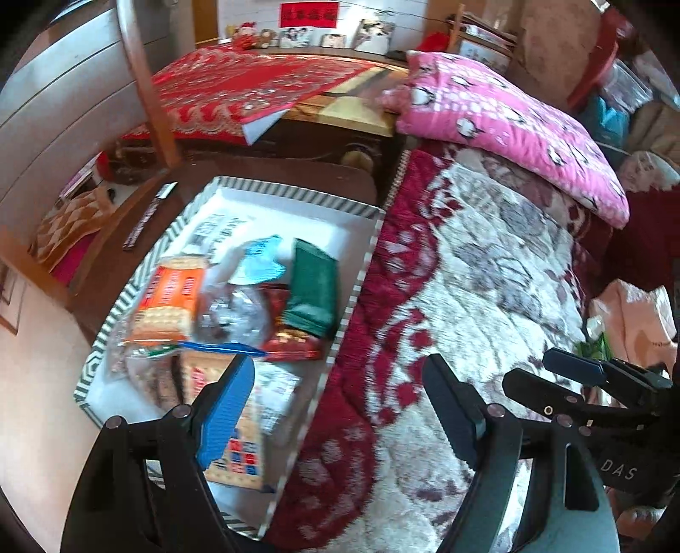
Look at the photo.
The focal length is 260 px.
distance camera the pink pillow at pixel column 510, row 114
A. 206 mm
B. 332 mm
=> B
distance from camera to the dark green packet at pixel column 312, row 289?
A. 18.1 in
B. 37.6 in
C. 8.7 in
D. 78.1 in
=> C
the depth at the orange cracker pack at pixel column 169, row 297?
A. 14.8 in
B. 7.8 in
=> B
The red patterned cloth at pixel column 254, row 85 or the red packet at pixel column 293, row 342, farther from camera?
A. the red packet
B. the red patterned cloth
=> B
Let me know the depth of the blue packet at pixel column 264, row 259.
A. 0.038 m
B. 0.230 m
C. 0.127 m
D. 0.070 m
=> B
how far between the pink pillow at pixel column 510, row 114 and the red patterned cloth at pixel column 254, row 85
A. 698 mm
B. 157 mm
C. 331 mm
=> A
